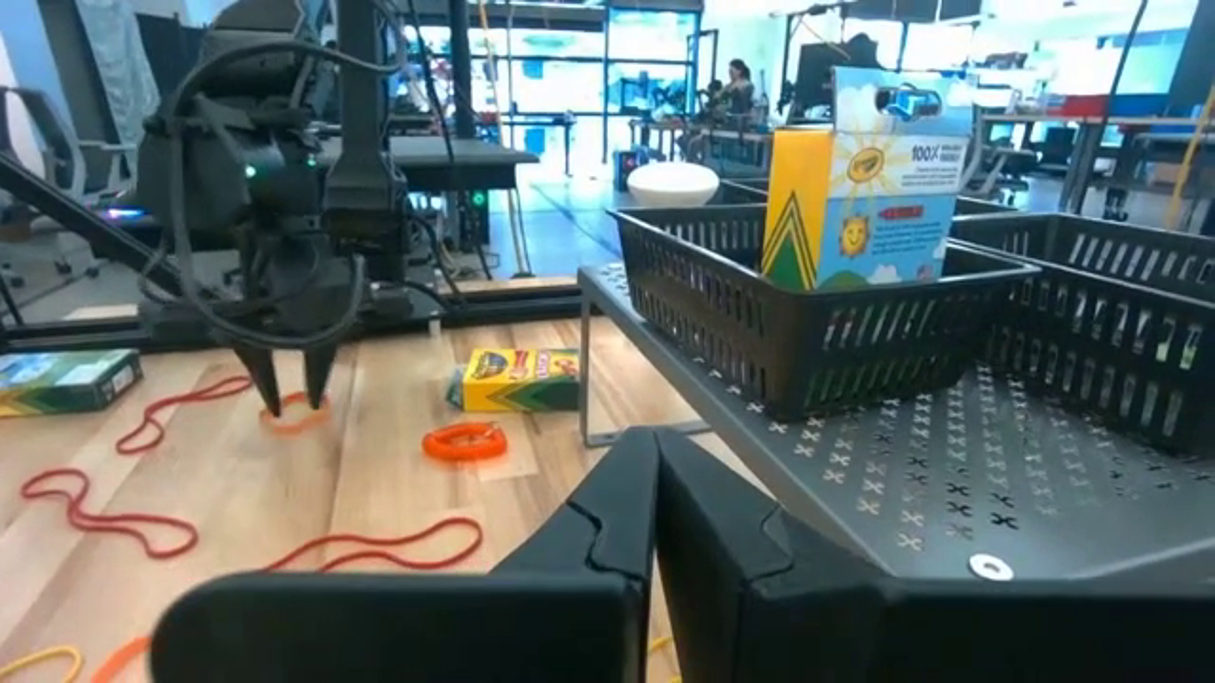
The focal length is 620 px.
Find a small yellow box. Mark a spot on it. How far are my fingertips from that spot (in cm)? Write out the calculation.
Where the fingertips would meet: pixel (661, 449), depth: about 10.9 cm
Small yellow box: pixel (521, 380), depth: about 50.6 cm
Ahead = object depth - fingertip depth = 50.6 - 10.9 = 39.7 cm
Right of the fingertips: about -7.7 cm
Down from the fingertips: about 1.0 cm
Straight-line distance = sqrt(ahead^2 + right^2 + down^2) = sqrt(39.7^2 + (-7.7)^2 + 1.0^2) = 40.5 cm
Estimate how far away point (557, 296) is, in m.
0.770
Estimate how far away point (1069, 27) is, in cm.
376.6
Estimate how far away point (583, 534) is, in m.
0.067
